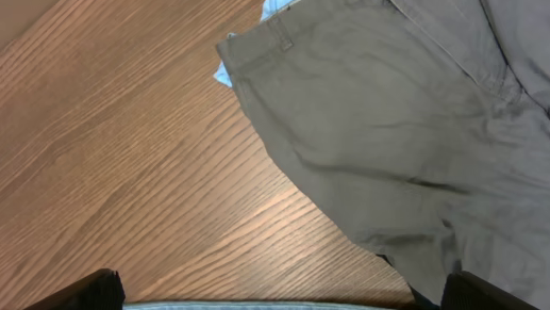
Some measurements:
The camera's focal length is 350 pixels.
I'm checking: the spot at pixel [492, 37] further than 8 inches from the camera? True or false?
true

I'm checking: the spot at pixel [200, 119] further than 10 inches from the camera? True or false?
true

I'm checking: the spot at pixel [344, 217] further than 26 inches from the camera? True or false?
false

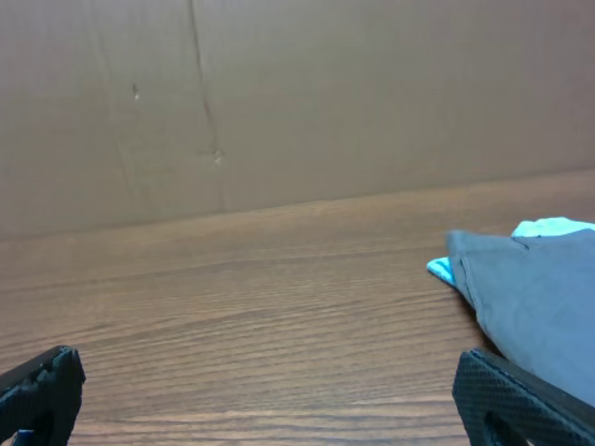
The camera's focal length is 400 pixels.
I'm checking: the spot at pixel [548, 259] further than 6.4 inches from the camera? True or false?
true

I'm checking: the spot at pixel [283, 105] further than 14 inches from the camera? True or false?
true

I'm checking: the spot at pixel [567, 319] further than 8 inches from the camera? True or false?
true

